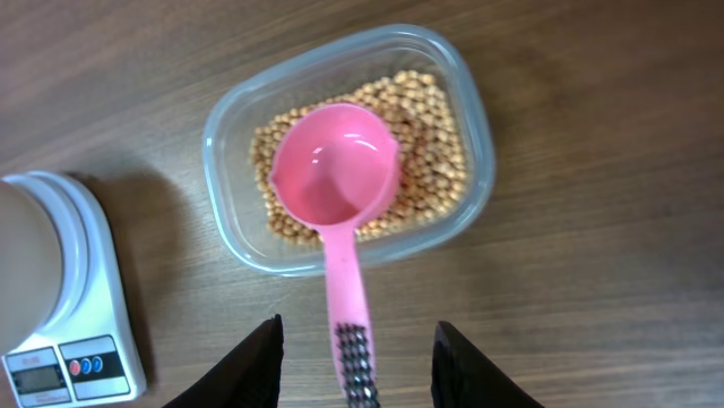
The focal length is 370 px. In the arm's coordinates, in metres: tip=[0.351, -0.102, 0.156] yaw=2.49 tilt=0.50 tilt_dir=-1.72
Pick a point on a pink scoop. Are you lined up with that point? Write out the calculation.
Pink scoop: pixel (335, 169)
Going straight down, the gripper lands at: (419, 255)
Gap right in the image ≈ -0.048 m
Gap up in the image ≈ 0.056 m
Image right, in the arm's axes = (cos(yaw), sin(yaw)) = (cos(2.49), sin(2.49)) = (-0.795, 0.606)
Image up, in the arm's axes = (-sin(yaw), cos(yaw)) = (-0.606, -0.795)
Move = gap right × image right + gap up × image up = -0.048 × (-0.795, 0.606) + 0.056 × (-0.606, -0.795) = (0.004, -0.074) m
Target = tip + move = (0.351, -0.102) + (0.004, -0.074) = (0.355, -0.176) m
Distance to move = √(0.004² + (-0.074)²) = 0.074 m
Lined up (within 0.02 m)? 0.074 ≥ 0.02, so no
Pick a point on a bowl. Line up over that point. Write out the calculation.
Bowl: pixel (368, 56)
Going straight down, the gripper lands at: (419, 255)
Gap right in the image ≈ -0.023 m
Gap up in the image ≈ 0.116 m
Image right, in the arm's axes = (cos(yaw), sin(yaw)) = (cos(2.49), sin(2.49)) = (-0.795, 0.606)
Image up, in the arm's axes = (-sin(yaw), cos(yaw)) = (-0.606, -0.795)
Move = gap right × image right + gap up × image up = -0.023 × (-0.795, 0.606) + 0.116 × (-0.606, -0.795) = (-0.052, -0.106) m
Target = tip + move = (0.351, -0.102) + (-0.052, -0.106) = (0.299, -0.208) m
Distance to move = √((-0.052)² + (-0.106)²) = 0.118 m
Lined up to begin with (within 0.02 m)? 0.118 ≥ 0.02, so no
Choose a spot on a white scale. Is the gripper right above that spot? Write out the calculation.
White scale: pixel (74, 367)
Going straight down, the gripper lands at: (419, 255)
Gap right in the image ≈ -0.307 m
Gap up in the image ≈ -0.113 m
Image right, in the arm's axes = (cos(yaw), sin(yaw)) = (cos(2.49), sin(2.49)) = (-0.795, 0.606)
Image up, in the arm's axes = (-sin(yaw), cos(yaw)) = (-0.606, -0.795)
Move = gap right × image right + gap up × image up = -0.307 × (-0.795, 0.606) + (-0.113) × (-0.606, -0.795) = (0.313, -0.096) m
Target = tip + move = (0.351, -0.102) + (0.313, -0.096) = (0.664, -0.198) m
Distance to move = √(0.313² + (-0.096)²) = 0.327 m
Lined up (within 0.02 m)? 0.327 ≥ 0.02, so no
